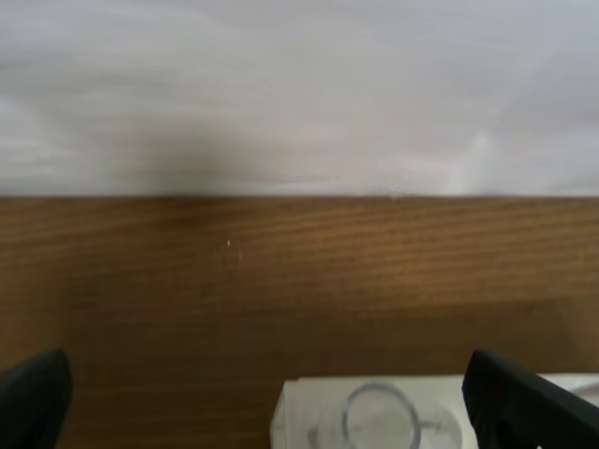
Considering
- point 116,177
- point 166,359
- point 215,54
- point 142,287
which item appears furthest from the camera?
point 116,177

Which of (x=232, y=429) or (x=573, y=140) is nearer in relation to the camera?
(x=232, y=429)

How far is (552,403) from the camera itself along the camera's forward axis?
72mm

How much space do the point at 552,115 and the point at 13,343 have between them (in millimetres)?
327

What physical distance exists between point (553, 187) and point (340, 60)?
0.635 feet

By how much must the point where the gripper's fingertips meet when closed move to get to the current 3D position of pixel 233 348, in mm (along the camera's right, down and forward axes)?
(-28, 32, 123)

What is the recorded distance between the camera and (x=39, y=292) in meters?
0.222

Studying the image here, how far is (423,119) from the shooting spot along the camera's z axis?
234 mm

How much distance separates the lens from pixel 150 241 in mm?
249

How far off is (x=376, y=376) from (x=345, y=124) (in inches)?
5.47

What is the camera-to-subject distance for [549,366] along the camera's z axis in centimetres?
23.5

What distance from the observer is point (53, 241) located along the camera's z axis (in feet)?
0.792

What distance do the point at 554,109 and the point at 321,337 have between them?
183 millimetres

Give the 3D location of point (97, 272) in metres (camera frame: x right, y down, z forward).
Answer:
(-0.121, 0.029, 0.233)

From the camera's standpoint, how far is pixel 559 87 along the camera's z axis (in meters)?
0.227

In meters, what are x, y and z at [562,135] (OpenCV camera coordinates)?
(0.157, -0.054, 0.256)

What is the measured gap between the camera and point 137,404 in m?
0.197

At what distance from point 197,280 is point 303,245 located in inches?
2.75

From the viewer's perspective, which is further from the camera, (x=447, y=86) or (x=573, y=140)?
(x=573, y=140)

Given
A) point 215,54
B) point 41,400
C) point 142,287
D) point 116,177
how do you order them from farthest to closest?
point 116,177 → point 142,287 → point 215,54 → point 41,400

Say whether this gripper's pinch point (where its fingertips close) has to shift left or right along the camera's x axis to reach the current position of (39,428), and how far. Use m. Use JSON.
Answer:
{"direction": "left", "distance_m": 0.049}

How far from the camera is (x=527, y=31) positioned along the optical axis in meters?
0.198

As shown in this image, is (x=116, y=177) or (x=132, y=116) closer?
(x=132, y=116)

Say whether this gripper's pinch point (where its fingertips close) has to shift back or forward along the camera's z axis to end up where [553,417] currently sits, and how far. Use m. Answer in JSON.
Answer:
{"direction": "back", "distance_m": 0.026}

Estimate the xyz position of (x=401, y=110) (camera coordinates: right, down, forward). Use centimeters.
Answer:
(5.5, -6.3, 22.8)

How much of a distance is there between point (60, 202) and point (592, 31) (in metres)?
0.312

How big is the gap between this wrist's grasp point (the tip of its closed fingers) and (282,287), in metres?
0.146
